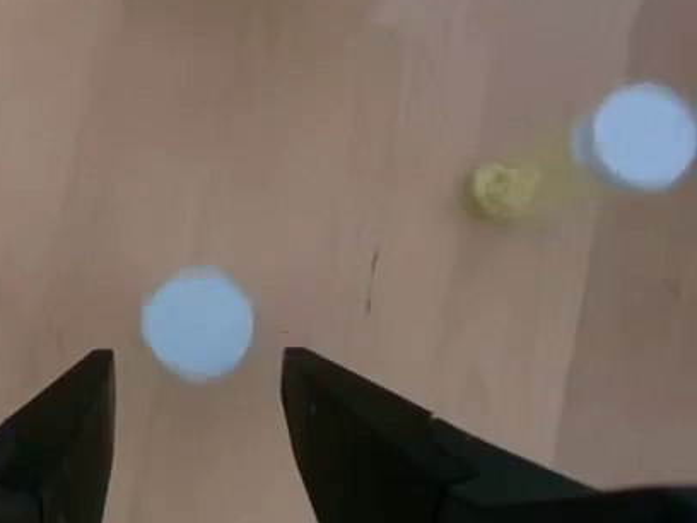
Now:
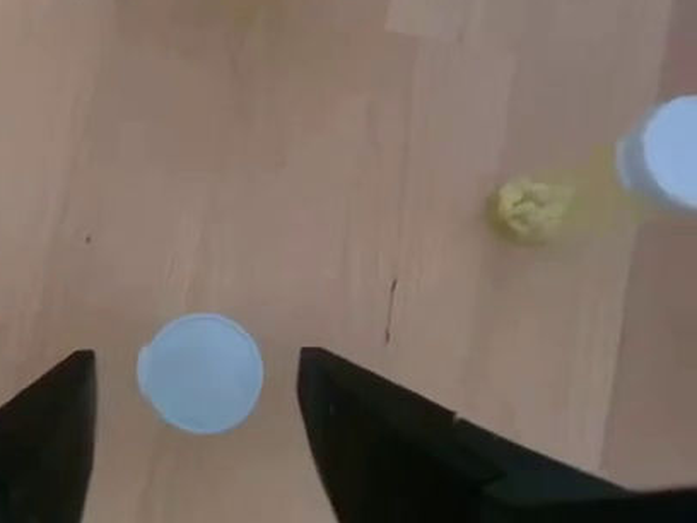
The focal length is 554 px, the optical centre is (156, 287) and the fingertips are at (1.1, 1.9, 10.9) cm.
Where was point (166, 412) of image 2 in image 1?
[166, 357]
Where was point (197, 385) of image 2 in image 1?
[195, 335]
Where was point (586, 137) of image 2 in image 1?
[554, 125]
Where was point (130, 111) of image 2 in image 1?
[133, 97]
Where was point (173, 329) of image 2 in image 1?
[173, 285]
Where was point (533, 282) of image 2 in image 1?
[503, 260]
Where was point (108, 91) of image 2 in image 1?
[113, 78]
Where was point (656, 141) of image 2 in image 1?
[608, 126]
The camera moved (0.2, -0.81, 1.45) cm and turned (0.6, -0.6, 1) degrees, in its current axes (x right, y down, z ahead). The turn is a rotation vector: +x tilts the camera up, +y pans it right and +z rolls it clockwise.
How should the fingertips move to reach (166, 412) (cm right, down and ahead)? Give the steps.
Same point in image 1: (166, 357)
Lens distortion: small
Corrected for the turn = (166, 357) rotated by (-0.6, 0.6, -1) degrees = (173, 363)
Parallax in y = 363 - 412 = -49 px
Pixels from centre = 363 - 287 = 76 px
Depth = (focal length × move down - pixels from centre × move ahead) / parallax = (554 × (-0.81) - 76 × 1.45) / (-49) = (-448.74 - 110.2) / (-49) = -558.94 / (-49) = 11.4 cm
Right of the camera = (x - centre x) × depth / focal length = (166 - 156) × 11.4 / 554 = 0.2 cm
Down from the camera = (y - centre y) × depth / focal length = (412 - 287) × 11.4 / 554 = 2.6 cm
Offset = (right, down, depth) - fingertips = (0.2, 2.6, 11.4) - (1.1, 1.9, 10.9) = (-0.9, 0.7, 0.5) cm
Would closing now pinch that exact spot? yes
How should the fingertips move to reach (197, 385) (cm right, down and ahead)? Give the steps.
Same point in image 1: (195, 335)
Lens distortion: small
Corrected for the turn = (195, 335) rotated by (-0.6, 0.6, -1) degrees = (202, 340)
Parallax in y = 340 - 385 = -45 px
Pixels from centre = 340 - 287 = 53 px
Depth = (focal length × move down - pixels from centre × move ahead) / parallax = (554 × (-0.81) - 53 × 1.45) / (-45) = (-448.74 - 76.85) / (-45) = -525.59 / (-45) = 11.7 cm
Right of the camera = (x - centre x) × depth / focal length = (197 - 156) × 11.7 / 554 = 0.9 cm
Down from the camera = (y - centre y) × depth / focal length = (385 - 287) × 11.7 / 554 = 2.1 cm
Offset = (right, down, depth) - fingertips = (0.9, 2.1, 11.7) - (1.1, 1.9, 10.9) = (-0.2, 0.2, 0.8) cm
Would closing now pinch that exact spot? maybe
